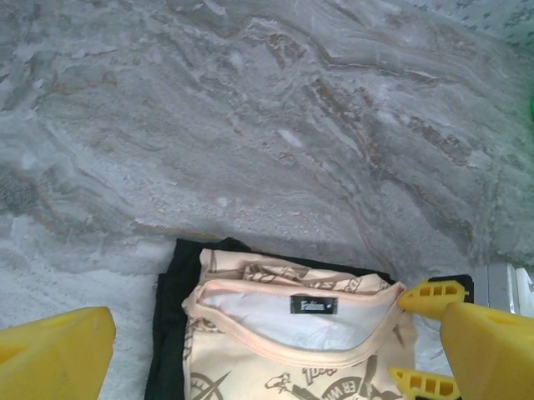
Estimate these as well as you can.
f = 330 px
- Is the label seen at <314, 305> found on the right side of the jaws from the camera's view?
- yes
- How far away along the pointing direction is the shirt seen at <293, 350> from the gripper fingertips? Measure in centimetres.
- Looks like 12.6 centimetres.
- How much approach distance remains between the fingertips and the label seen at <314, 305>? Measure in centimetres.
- Roughly 15.5 centimetres ahead of the tips.
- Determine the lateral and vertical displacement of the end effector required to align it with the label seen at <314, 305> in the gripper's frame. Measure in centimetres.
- It's 3.5 centimetres to the right and 13.9 centimetres down in the gripper's frame.
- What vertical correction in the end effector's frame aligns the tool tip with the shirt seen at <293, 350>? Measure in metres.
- The TCP, moving up or down in the end effector's frame to center on the shirt seen at <293, 350>, needs to go 0.162 metres down.
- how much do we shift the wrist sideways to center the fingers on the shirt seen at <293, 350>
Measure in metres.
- Around 0.016 metres to the right.
